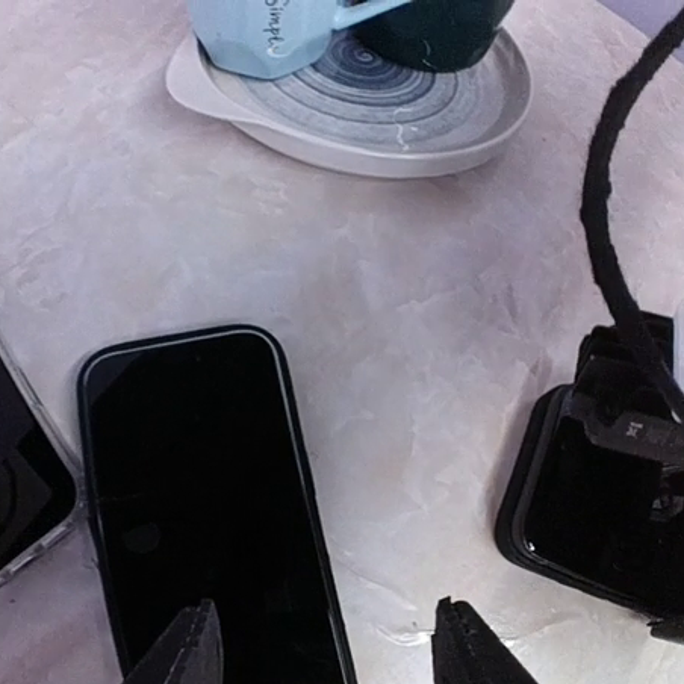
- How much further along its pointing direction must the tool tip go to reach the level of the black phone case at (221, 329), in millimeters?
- I'd say 115 millimeters.
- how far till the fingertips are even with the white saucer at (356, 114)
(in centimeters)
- 20.6 centimeters along the approach axis.
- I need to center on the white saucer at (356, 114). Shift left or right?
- Going by the photo, right.
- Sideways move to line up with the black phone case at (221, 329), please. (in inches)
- Roughly 1.4 inches left for the black phone case at (221, 329).
